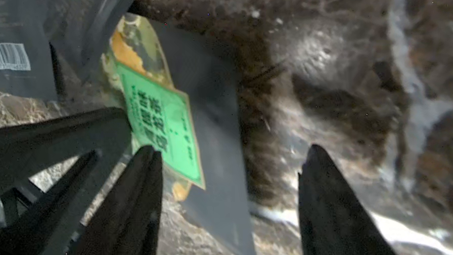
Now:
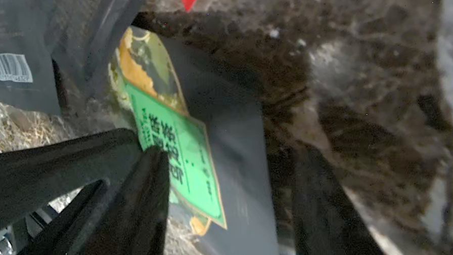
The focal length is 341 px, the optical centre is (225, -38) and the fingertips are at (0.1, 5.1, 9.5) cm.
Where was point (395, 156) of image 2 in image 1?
[356, 116]
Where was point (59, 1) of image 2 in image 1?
out of view
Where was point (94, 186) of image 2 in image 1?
[87, 157]
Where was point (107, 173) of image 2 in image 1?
[100, 144]
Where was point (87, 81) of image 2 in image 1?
[84, 65]
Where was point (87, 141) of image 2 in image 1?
[80, 118]
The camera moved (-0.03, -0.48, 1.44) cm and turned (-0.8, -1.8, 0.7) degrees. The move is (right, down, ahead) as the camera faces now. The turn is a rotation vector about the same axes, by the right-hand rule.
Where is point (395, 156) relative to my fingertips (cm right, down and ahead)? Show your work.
Match in image 1: (356, 116)
Lens distortion: small
Without the rotation = (356, 116) rotated by (0.8, 1.8, -0.7) degrees = (369, 111)
Shift in y = 111 - 156 = -45 px
Pixels from centre = 111 - (-38) = 149 px
Depth = (focal length · move down - pixels from centre · move ahead) / shift = (341 · (-0.48) - 149 · 1.44) / (-45) = (-163.68 - 214.56) / (-45) = -378.24 / (-45) = 8.4 cm
Right of the camera ≈ 4.2 cm
Down from the camera ≈ 4.5 cm
From the fingertips = (right, down, depth) - fingertips = (4.2, 4.5, 8.4) - (0.1, 5.1, 9.5) = (4.1, -0.6, -1.1) cm
Between the fingers? maybe
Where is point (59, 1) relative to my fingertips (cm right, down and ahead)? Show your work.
Match in image 1: out of view, so can't triangulate
Depth ≈ 14.7 cm
Right of the camera = (x - centre x) · depth / focal length = (59 - 225) · 14.7 / 341 = -7.2 cm
Down from the camera = (y - centre y) · depth / focal length = (1 - (-38)) · 14.7 / 341 = 1.7 cm
From the fingertips = (right, down, depth) - fingertips = (-7.2, 1.7, 14.7) - (0.1, 5.1, 9.5) = (-7.3, -3.4, 5.2) cm
Between the fingers? no
